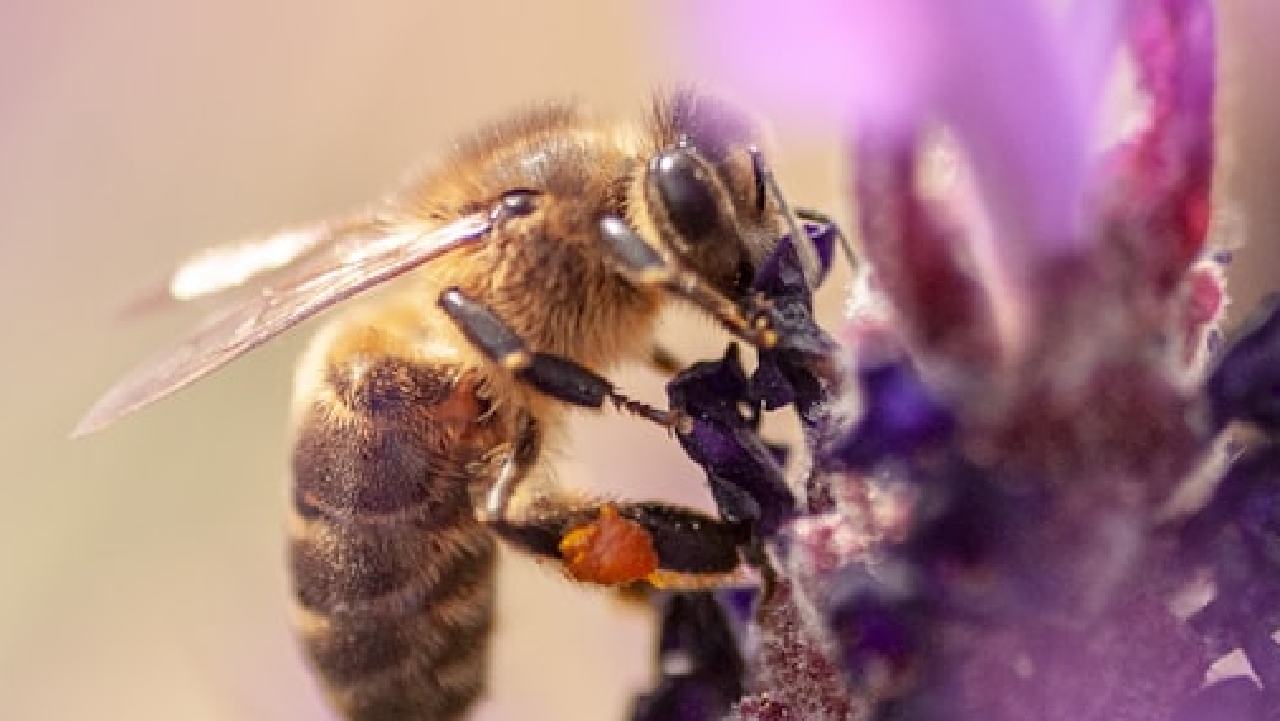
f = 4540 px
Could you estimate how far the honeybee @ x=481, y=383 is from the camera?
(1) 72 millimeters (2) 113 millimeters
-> 1
